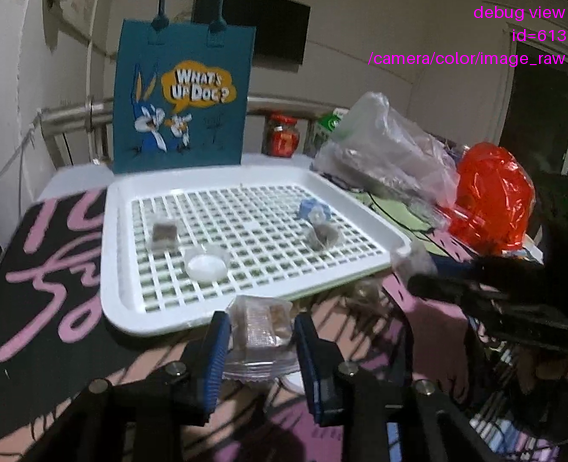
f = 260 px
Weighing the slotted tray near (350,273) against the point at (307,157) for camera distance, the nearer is the slotted tray near (350,273).
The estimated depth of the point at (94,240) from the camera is 0.238 meters.
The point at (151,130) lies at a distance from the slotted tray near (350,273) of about 0.423 meters.
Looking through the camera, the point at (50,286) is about 0.168 meters away.
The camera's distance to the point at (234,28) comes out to 0.386 meters.
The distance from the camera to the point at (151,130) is 0.416 meters.
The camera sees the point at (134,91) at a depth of 0.361 meters.
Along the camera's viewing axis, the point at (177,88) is 0.406 meters out.
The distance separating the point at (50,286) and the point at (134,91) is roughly 0.360 meters.
